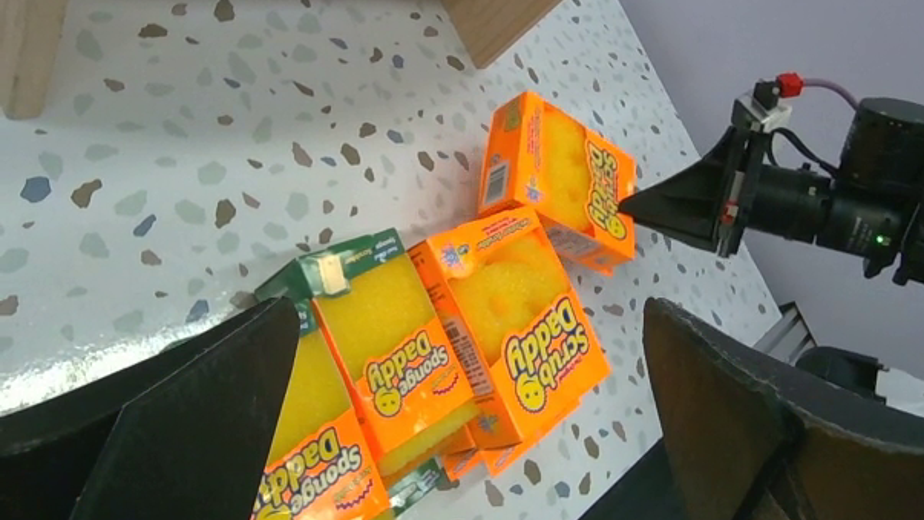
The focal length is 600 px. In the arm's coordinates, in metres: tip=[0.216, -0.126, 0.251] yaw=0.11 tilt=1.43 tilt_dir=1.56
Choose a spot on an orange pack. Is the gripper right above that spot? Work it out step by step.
Orange pack: at (546, 163)
Going straight down, the gripper lands at: (194, 443)
Offset right in the picture ≈ 0.187 m
Offset up in the picture ≈ 0.215 m
Picture right, in the arm's axes = (cos(yaw), sin(yaw)) = (cos(0.11), sin(0.11)) = (0.994, 0.110)
Picture up, in the arm's axes = (-sin(yaw), cos(yaw)) = (-0.110, 0.994)
Move = offset right * picture right + offset up * picture up = 0.187 * (0.994, 0.110) + 0.215 * (-0.110, 0.994) = (0.162, 0.234) m
New position = tip + move = (0.216, -0.126) + (0.162, 0.234) = (0.378, 0.108) m
Length of the move = sqrt(0.162^2 + 0.234^2) = 0.285 m
Lined up (within 0.02 m)? 0.285 >= 0.02, so no
